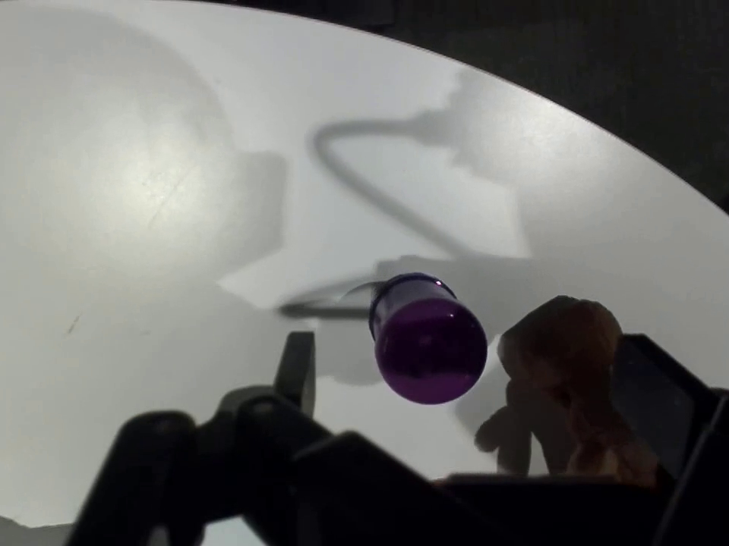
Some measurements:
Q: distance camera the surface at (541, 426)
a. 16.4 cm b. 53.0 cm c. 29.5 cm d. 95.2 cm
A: c.
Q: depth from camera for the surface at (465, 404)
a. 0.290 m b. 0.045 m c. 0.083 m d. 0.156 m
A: a.
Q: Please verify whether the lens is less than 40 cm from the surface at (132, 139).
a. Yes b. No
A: a.
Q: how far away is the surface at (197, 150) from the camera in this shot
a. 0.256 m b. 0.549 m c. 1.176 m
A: a.
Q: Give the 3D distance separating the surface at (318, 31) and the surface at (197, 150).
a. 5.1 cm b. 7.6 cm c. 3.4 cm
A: b.
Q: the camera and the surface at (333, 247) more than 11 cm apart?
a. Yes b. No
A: a.
